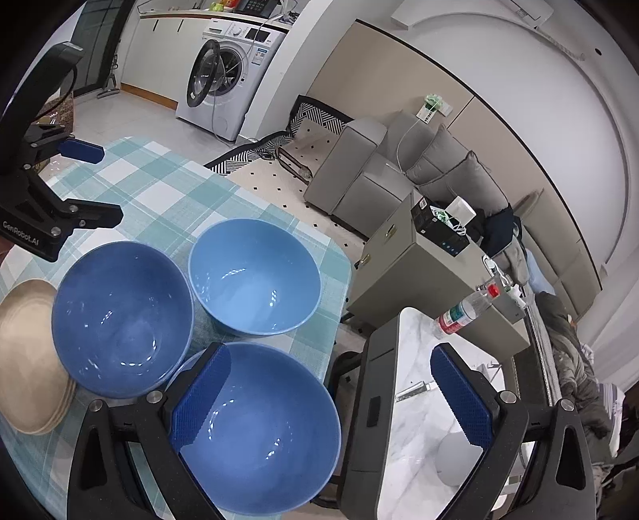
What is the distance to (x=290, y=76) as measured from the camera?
3.681ft

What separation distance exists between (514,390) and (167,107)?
10.351 ft

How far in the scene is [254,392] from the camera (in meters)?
0.244

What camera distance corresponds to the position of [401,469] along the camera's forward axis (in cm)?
36.2

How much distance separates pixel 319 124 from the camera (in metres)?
1.663

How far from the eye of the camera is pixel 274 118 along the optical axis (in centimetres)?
140.6

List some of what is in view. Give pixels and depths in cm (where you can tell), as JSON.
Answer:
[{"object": "light blue bowl", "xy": [255, 276], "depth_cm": 34.7}, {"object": "dark blue bowl", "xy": [120, 320]}]

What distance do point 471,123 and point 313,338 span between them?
6.195 feet

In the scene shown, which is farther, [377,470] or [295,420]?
[377,470]

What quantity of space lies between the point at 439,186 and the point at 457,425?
1.253 meters

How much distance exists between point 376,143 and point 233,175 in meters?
0.778

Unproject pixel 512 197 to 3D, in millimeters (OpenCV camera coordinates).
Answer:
(1517, -663, 1547)

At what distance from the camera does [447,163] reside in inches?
51.76

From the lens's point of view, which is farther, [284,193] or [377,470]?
[284,193]

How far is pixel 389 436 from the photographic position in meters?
0.403

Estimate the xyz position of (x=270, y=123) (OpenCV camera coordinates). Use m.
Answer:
(-0.418, -1.056, 1.411)

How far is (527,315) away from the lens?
111.9 cm

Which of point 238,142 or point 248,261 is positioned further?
point 238,142
